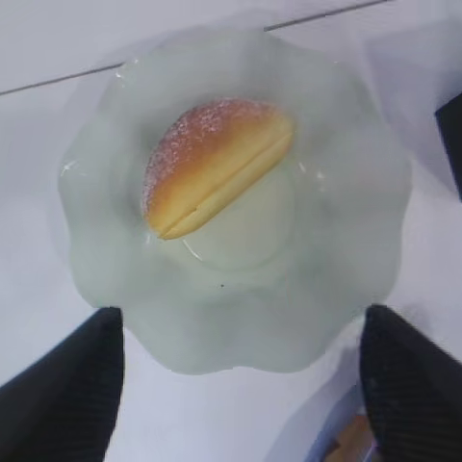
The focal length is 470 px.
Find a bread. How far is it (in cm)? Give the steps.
Location: (223, 143)
Opposite edges: (143, 211), (270, 105)
Size in the image = √((270 - 143)² + (211 - 105)²) = 165 px
True size ≈ 10.8 cm
Depth = focal length × true size / size in the image = 470 × 10.8 / 165 = 30.8 cm
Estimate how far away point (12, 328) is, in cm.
34.1
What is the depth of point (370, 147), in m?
0.312
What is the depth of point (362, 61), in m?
0.362
